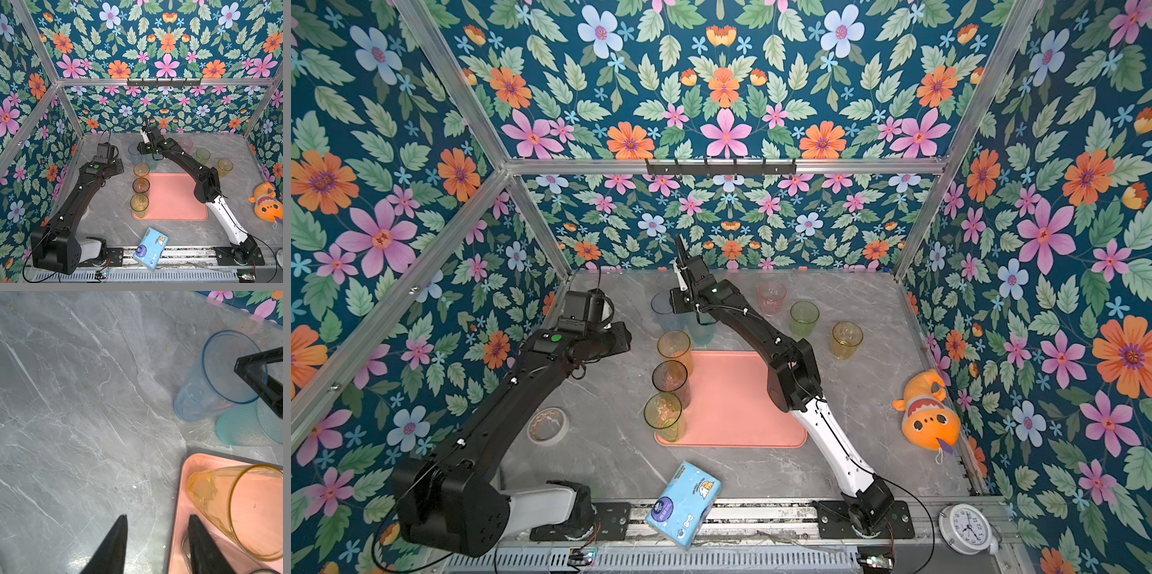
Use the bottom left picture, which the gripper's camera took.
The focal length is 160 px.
Taken left-right from the claw, the teal tumbler at <243, 430> is located 0.127 meters to the right.
The teal tumbler at <243, 430> appears at a camera distance of 0.233 meters.
